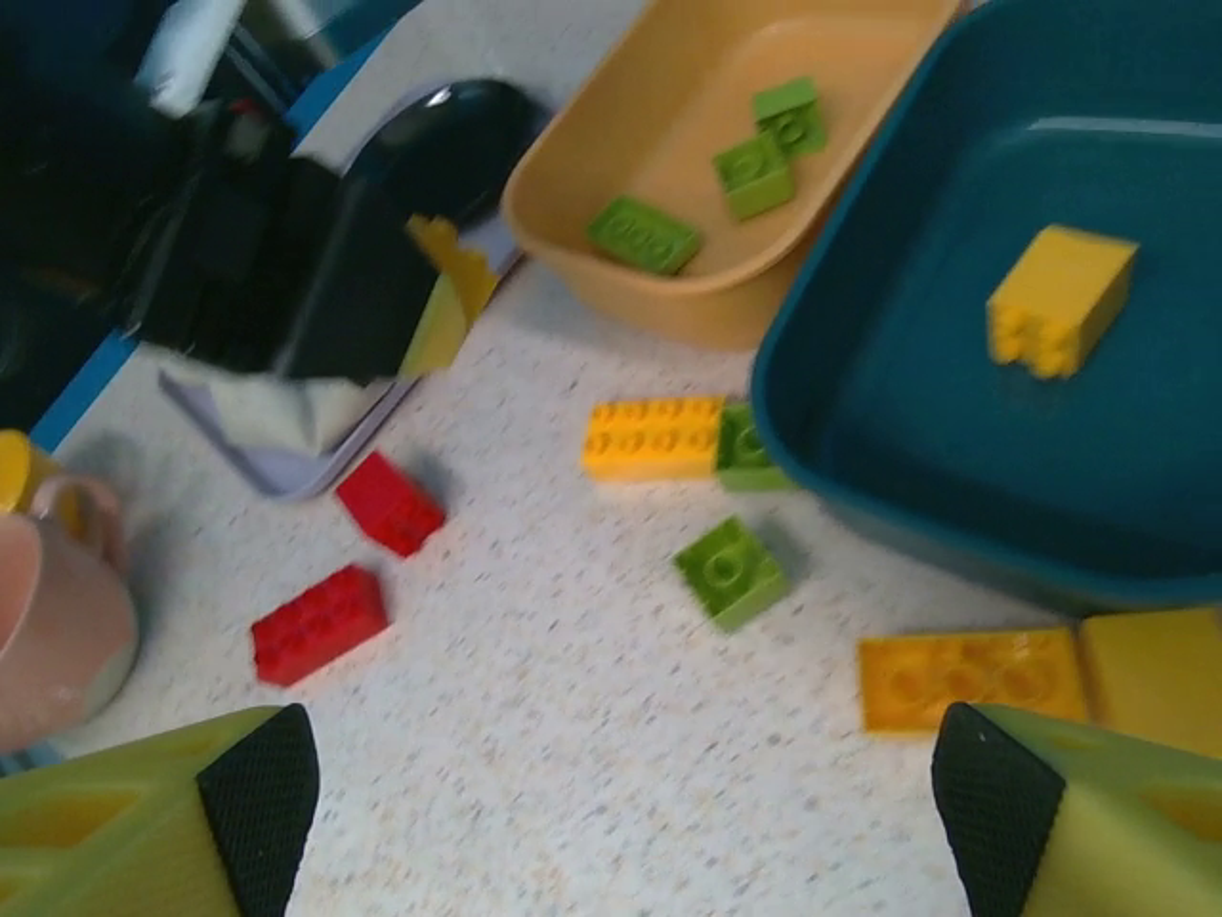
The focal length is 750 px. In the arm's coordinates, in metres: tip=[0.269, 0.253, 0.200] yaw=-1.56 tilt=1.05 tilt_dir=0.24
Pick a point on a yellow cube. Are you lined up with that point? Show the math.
Yellow cube: at (1062, 295)
Where the gripper would land if lowered vertically: (834, 851)
Offset right in the image ≈ 0.111 m
Offset up in the image ≈ 0.170 m
Image right, in the arm's axes = (cos(yaw), sin(yaw)) = (cos(-1.56), sin(-1.56)) = (0.011, -1.000)
Image up, in the arm's axes = (-sin(yaw), cos(yaw)) = (1.000, 0.011)
Move = offset right × image right + offset up × image up = 0.111 × (0.011, -1.000) + 0.170 × (1.000, 0.011) = (0.171, -0.109) m
New position = tip + move = (0.269, 0.253) + (0.171, -0.109) = (0.440, 0.144) m
Length of the move = √(0.171² + (-0.109)²) = 0.203 m
Lined up (within 0.02 m)? 0.203 ≥ 0.02, so no
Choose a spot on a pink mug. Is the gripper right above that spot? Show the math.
Pink mug: at (69, 640)
Where the gripper would land if lowered vertically: (834, 851)
Offset right in the image ≈ -0.345 m
Offset up in the image ≈ 0.098 m
Image right, in the arm's axes = (cos(yaw), sin(yaw)) = (cos(-1.56), sin(-1.56)) = (0.011, -1.000)
Image up, in the arm's axes = (-sin(yaw), cos(yaw)) = (1.000, 0.011)
Move = offset right × image right + offset up × image up = -0.345 × (0.011, -1.000) + 0.098 × (1.000, 0.011) = (0.094, 0.346) m
New position = tip + move = (0.269, 0.253) + (0.094, 0.346) = (0.363, 0.599) m
Length of the move = √(0.094² + 0.346²) = 0.359 m
Lined up (within 0.02 m)? 0.359 ≥ 0.02, so no
